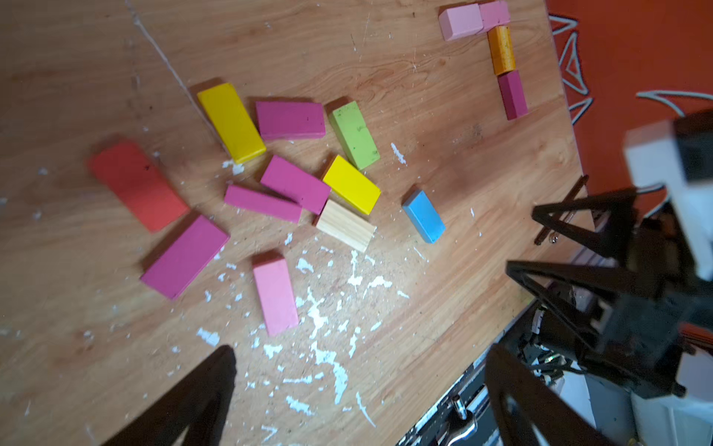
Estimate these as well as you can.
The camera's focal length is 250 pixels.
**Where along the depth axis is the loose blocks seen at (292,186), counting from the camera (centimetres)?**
22.5 centimetres

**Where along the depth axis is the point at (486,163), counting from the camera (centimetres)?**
35.7 centimetres

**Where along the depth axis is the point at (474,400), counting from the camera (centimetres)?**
35.4 centimetres

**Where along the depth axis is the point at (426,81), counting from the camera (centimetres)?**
30.9 centimetres

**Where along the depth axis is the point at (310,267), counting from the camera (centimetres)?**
25.0 centimetres

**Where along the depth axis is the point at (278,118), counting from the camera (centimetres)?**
22.1 centimetres

